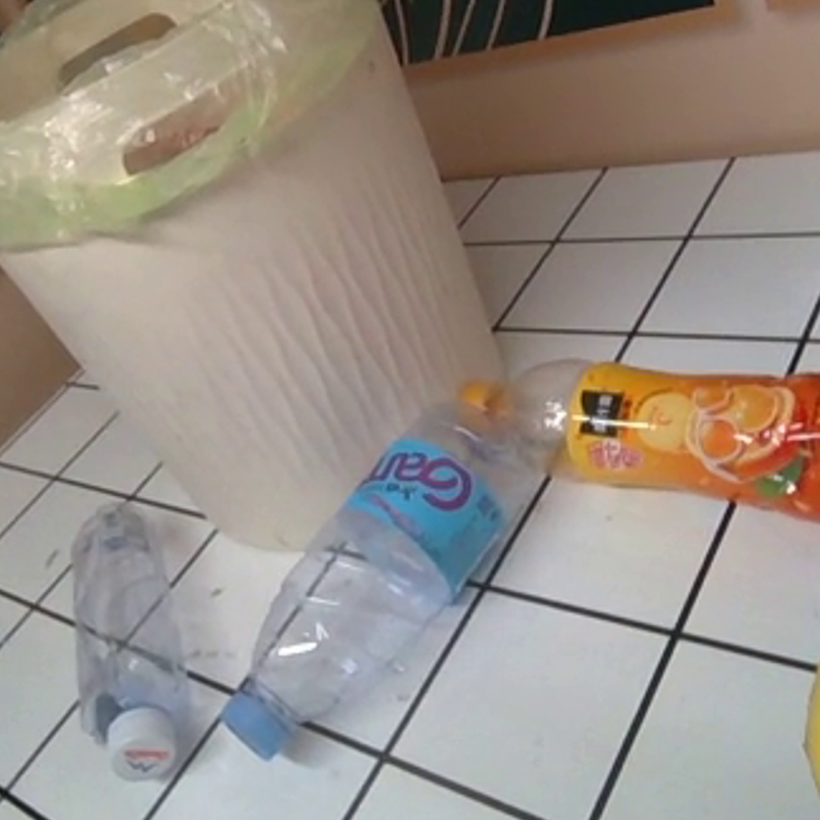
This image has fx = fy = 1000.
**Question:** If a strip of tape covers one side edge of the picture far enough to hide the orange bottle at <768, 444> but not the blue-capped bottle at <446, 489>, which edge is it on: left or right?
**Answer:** Right

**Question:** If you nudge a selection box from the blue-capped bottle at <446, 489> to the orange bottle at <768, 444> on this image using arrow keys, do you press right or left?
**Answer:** Right

